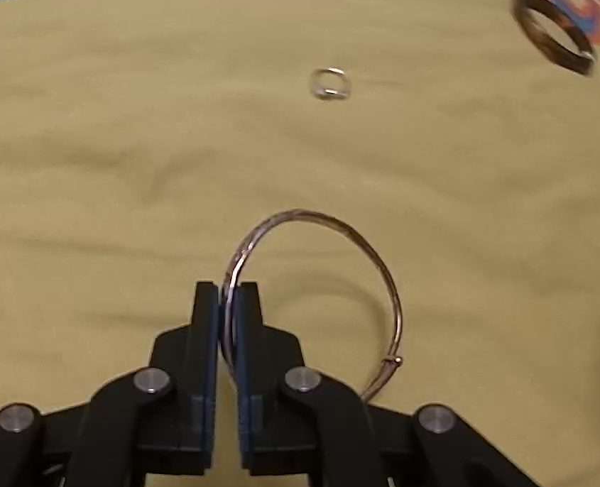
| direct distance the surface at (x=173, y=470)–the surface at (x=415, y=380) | 125 mm |
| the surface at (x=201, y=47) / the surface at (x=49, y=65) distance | 90 mm |
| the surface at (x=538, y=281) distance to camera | 188 mm |
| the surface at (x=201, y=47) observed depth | 214 mm |
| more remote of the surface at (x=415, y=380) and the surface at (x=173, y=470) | The surface at (x=415, y=380) |
